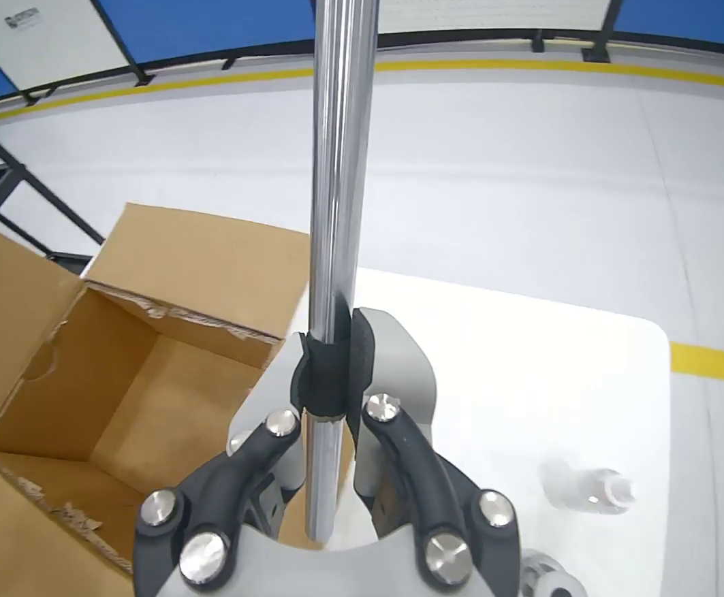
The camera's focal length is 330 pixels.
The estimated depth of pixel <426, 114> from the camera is 5.6 ft.
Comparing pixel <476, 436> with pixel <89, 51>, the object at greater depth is pixel <89, 51>.
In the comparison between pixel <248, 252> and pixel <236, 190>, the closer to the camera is pixel <248, 252>.
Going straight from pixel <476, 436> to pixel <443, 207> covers 3.7 ft.
